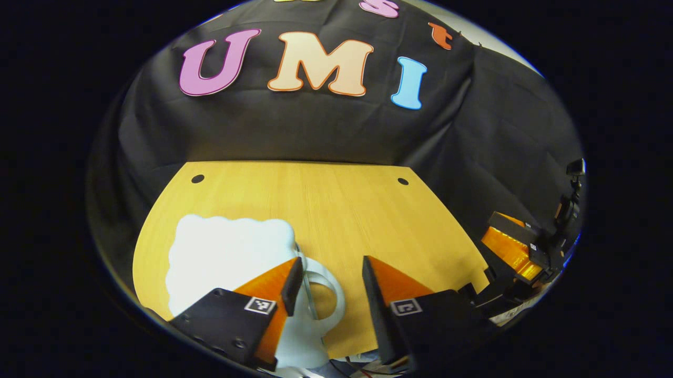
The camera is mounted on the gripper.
Along the camera's viewing axis, the spot at pixel x=254, y=133 is 20.8in out.
The spot at pixel x=434, y=153 is farther from the camera than the wooden tabletop @ x=342, y=210 by 10.9in.
When the spot at pixel x=317, y=195 and the spot at pixel x=343, y=182 are compared by camera distance, the farther is the spot at pixel x=343, y=182.
The spot at pixel x=437, y=220 sits 21.2in from the camera.
The distance from the camera to the spot at pixel x=356, y=157 is 28.5in.
The camera depth at the spot at pixel x=270, y=88 is 16.4in.
The real-world distance between the spot at pixel x=356, y=157 and the wooden tabletop @ x=342, y=210 is approximately 13.0in.
